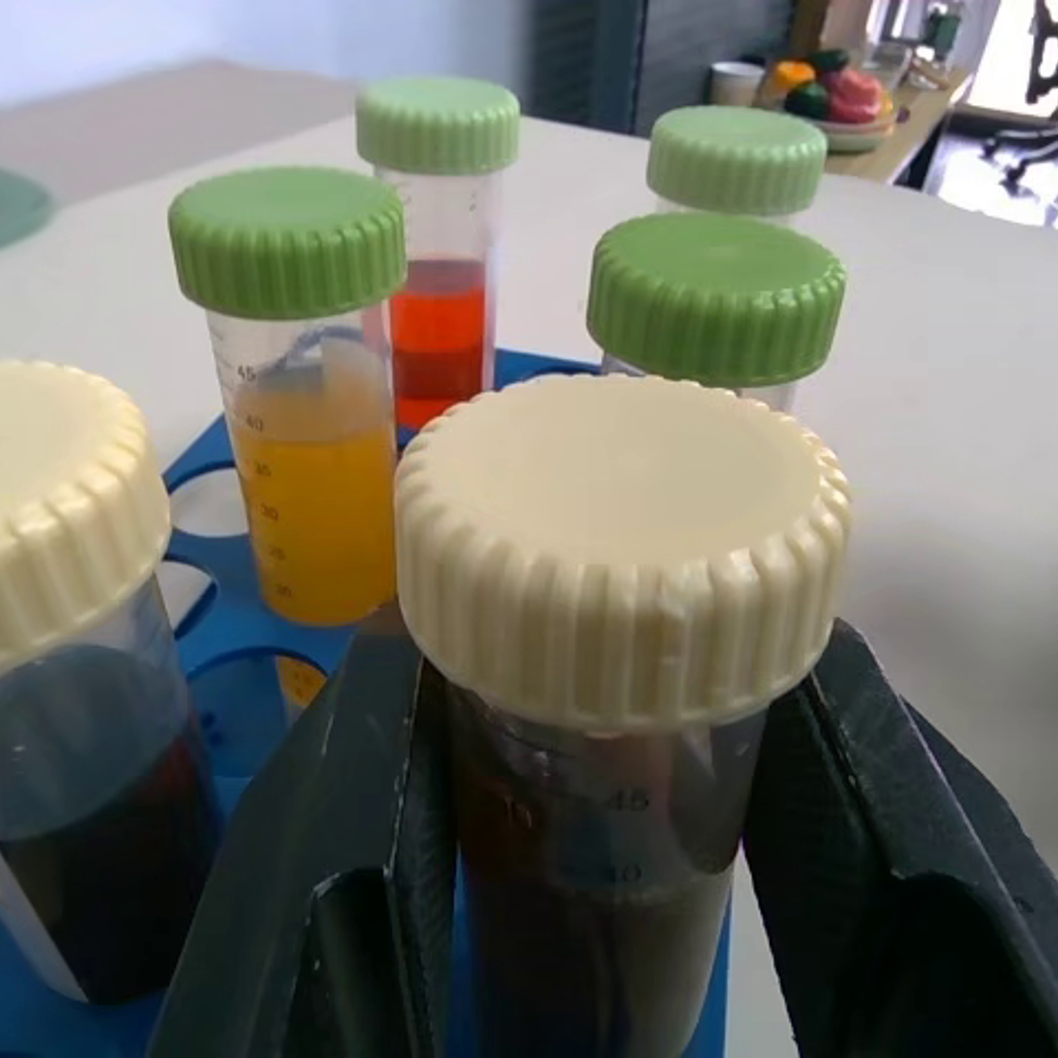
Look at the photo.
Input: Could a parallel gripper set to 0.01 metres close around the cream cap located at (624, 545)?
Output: No
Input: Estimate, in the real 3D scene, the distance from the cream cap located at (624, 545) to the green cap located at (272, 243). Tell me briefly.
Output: It's about 0.081 metres.
